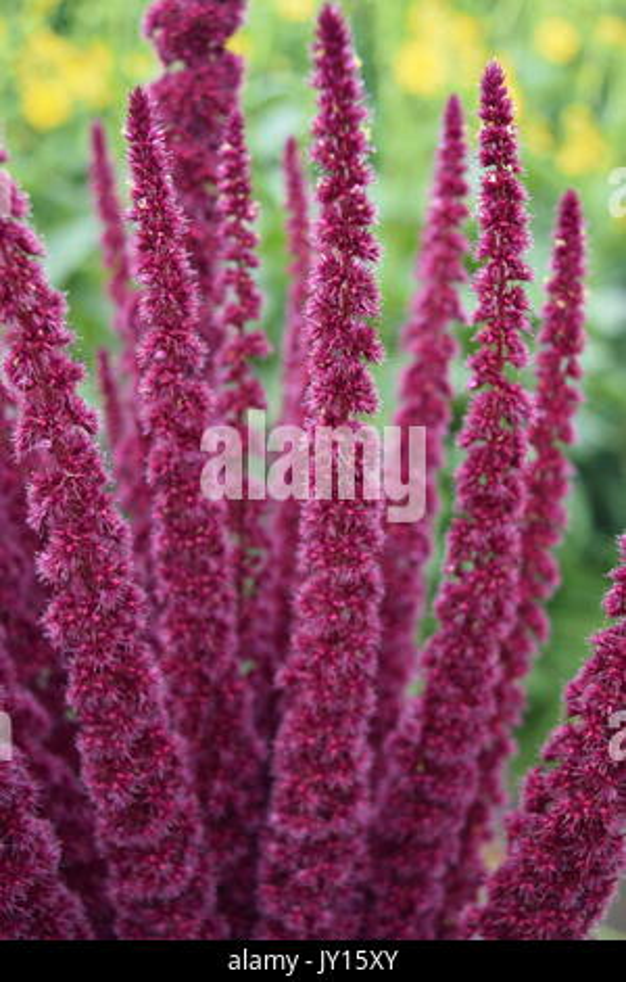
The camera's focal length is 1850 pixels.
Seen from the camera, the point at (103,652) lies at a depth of 0.36 m.
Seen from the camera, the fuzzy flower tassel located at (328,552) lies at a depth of 0.36 m.
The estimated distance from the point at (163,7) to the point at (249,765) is 0.17 m.
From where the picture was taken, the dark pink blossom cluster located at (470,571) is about 0.39 m away.
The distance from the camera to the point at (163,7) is 0.40 m.
